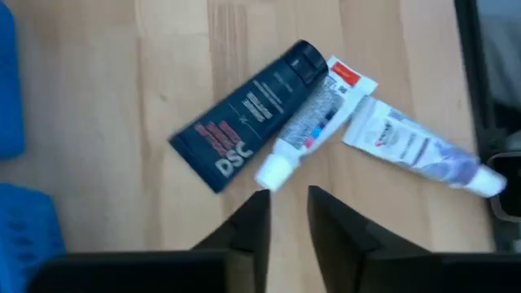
(1) Would you say the dark tube at column 243, row 118 is less than 2 inches from the gripper's fingertips? Return a boolean.
Solution: false
(2) Would you say the white tube at column 313, row 122 is less than 1 inch from the gripper's fingertips? Return a boolean.
Solution: false
